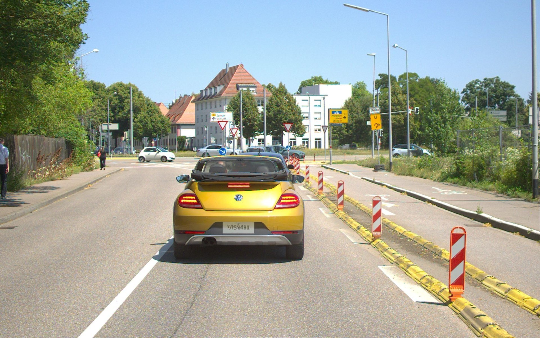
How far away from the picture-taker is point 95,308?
381 inches

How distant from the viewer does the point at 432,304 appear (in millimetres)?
9830

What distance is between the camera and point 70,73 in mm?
28708

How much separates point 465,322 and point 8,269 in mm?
6662

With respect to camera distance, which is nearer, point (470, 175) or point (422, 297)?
point (422, 297)

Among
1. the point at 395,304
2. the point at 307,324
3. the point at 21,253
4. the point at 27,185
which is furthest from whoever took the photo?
the point at 27,185

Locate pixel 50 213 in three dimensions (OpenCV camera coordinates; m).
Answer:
(-5.38, 1.19, 23.81)

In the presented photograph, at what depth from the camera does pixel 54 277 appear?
39.5 feet

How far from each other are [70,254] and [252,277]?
404cm

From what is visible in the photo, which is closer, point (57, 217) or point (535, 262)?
point (535, 262)

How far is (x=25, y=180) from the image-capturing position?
33.5 metres

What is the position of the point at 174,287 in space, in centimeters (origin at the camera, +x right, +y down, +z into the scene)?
(-106, 138, 1096)

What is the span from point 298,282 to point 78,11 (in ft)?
45.6

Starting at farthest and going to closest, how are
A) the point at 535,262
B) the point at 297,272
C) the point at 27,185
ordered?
the point at 27,185 > the point at 535,262 > the point at 297,272

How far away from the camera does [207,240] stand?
39.8 feet

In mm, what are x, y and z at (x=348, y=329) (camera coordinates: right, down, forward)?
(704, 1420, 8419)

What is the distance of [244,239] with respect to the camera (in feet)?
39.2

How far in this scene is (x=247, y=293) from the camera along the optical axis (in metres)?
10.5

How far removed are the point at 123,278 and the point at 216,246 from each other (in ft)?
4.63

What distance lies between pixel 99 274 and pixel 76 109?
20251 millimetres

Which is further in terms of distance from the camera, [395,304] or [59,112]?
[59,112]

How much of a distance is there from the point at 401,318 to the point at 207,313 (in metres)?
1.84

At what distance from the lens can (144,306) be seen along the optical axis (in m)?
9.65
